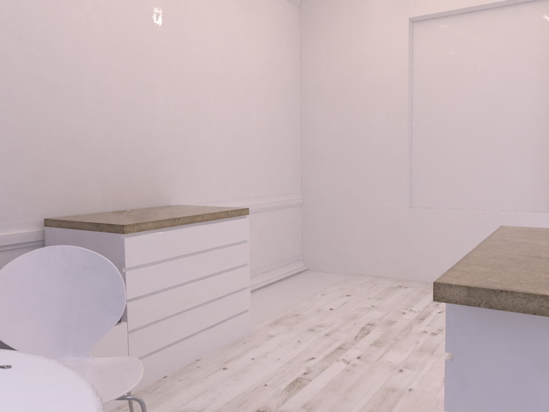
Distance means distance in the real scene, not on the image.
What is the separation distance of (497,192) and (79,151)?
11.4ft

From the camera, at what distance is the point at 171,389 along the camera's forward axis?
2391mm

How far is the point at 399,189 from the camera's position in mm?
4600

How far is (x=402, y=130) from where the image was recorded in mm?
4537

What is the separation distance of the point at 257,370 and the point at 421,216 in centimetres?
254

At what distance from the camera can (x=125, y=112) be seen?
10.3 feet

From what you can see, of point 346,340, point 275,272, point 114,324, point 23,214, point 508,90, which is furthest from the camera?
point 275,272

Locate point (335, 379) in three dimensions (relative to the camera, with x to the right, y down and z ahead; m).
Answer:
(0.32, 0.91, 2.48)

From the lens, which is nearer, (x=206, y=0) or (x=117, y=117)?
(x=117, y=117)

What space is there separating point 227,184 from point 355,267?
170 centimetres

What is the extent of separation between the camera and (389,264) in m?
4.71

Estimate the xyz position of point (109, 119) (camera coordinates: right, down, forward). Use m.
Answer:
(-1.05, -0.55, 3.02)

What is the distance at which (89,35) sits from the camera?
9.44 feet

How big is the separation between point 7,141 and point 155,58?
1.23 metres

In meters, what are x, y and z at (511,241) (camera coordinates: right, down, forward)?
(0.82, 0.12, 1.64)

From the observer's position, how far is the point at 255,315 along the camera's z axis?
3638mm

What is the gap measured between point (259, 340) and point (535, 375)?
2126mm

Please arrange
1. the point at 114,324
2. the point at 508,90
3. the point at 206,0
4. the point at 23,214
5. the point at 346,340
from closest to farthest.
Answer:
the point at 114,324
the point at 23,214
the point at 346,340
the point at 206,0
the point at 508,90

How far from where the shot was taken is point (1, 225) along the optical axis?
247cm

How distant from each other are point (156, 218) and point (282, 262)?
250cm

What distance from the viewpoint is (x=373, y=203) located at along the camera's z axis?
4750 mm

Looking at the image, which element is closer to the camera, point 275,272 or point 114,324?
point 114,324
